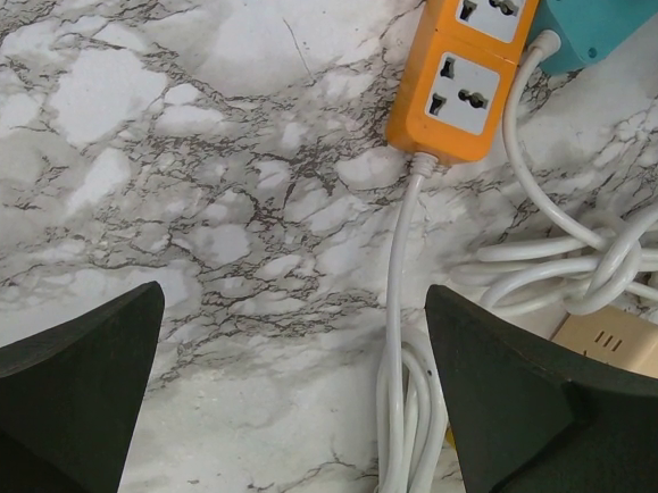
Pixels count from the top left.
What's the straight-line gap from fingertip to the orange power strip at pixel (481, 6)? (in cm)
The orange power strip at pixel (481, 6) lies roughly 18.0 cm from the fingertips.

What's the straight-line gap from fingertip to the beige plug at pixel (609, 335)? (in cm)
The beige plug at pixel (609, 335) lies roughly 21.8 cm from the fingertips.

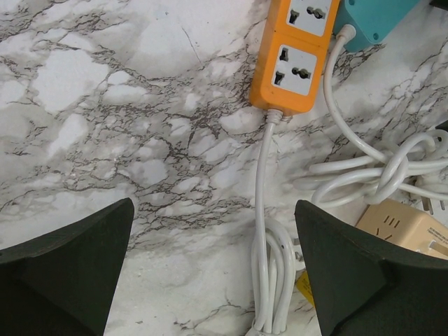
What's the straight-line gap from fingertip to the orange power strip at pixel (299, 24)? (in cm)
The orange power strip at pixel (299, 24) lies roughly 16.7 cm from the fingertips.

What's the straight-line gap from fingertip to the beige cube plug adapter at pixel (397, 223)? (in cm)
The beige cube plug adapter at pixel (397, 223) lies roughly 20.1 cm from the fingertips.

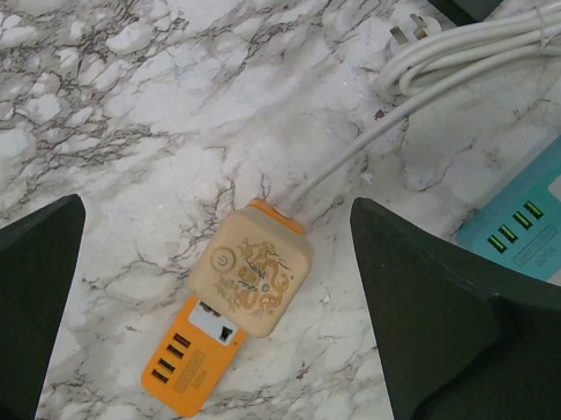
What's the straight-line gap from fingertip to the yellow cube adapter at pixel (249, 272)? (in cm)
The yellow cube adapter at pixel (249, 272) lies roughly 11.7 cm from the fingertips.

